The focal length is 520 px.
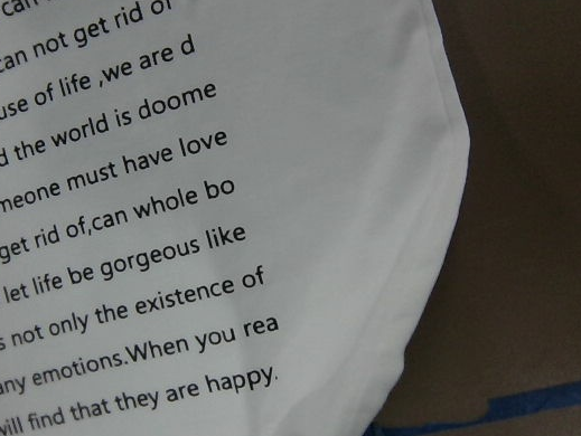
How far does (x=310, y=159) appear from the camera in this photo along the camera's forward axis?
0.763ft

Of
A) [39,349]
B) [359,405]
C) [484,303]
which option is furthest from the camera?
[39,349]

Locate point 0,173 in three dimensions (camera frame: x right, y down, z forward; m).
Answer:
(-0.146, -0.022, 0.254)

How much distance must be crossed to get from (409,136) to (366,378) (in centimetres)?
10.2

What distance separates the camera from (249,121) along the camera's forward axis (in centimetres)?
23.5

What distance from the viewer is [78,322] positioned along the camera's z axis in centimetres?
25.5

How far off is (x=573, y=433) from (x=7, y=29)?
32.0 cm

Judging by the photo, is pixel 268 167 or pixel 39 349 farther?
pixel 39 349

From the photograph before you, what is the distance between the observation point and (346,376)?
217 mm

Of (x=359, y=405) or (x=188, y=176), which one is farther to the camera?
(x=188, y=176)

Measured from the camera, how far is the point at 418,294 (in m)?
0.217

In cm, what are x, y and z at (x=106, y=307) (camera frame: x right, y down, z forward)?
(-9.0, 4.4, 25.2)

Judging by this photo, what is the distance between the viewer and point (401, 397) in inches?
9.39

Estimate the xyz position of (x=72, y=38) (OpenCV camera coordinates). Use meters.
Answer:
(-0.105, -0.087, 0.243)

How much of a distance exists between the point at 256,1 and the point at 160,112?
67mm

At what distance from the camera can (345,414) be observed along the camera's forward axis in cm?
20.8

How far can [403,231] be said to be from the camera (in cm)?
22.8

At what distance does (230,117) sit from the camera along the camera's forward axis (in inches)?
9.29

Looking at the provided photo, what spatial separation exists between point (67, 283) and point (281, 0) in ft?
0.557

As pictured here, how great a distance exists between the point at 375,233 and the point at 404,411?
8.3cm

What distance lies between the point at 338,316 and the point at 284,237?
0.142ft

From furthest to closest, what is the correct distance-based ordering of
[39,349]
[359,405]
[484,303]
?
[39,349] → [484,303] → [359,405]

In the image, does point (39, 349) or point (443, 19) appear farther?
point (39, 349)
